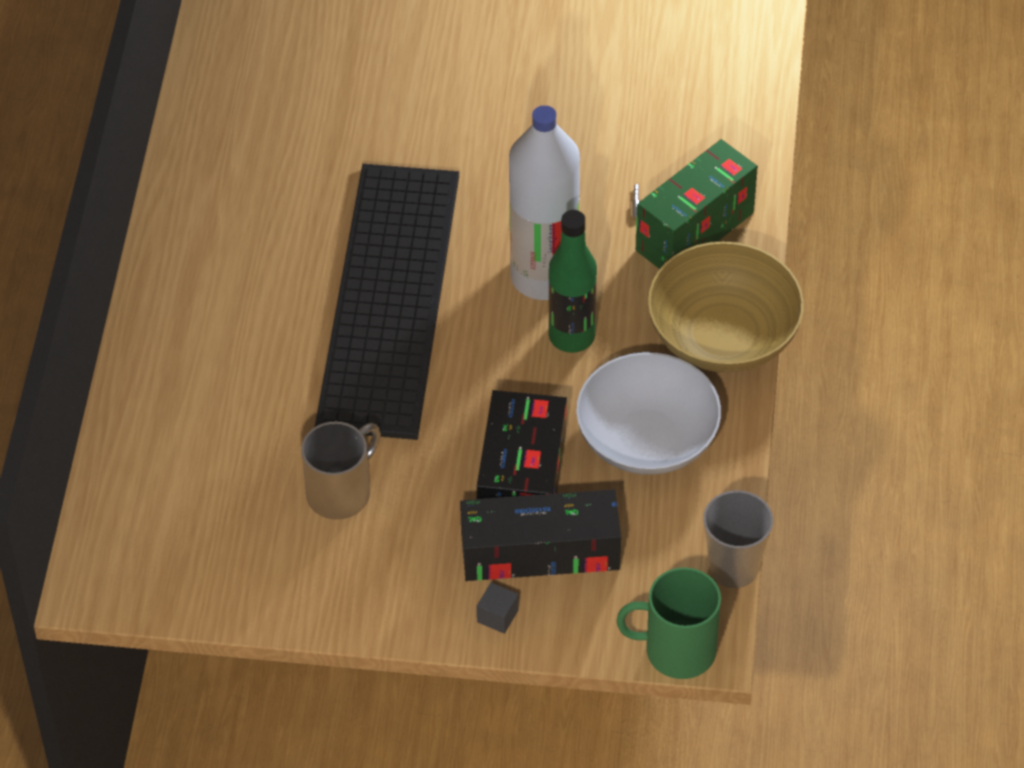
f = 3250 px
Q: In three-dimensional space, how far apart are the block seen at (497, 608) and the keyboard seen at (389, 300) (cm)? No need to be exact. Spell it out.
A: Fifty centimetres
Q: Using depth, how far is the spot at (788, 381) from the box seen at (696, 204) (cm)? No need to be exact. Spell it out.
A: Eighty-six centimetres
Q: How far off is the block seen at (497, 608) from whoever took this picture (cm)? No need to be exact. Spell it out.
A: Three hundred eighty-seven centimetres
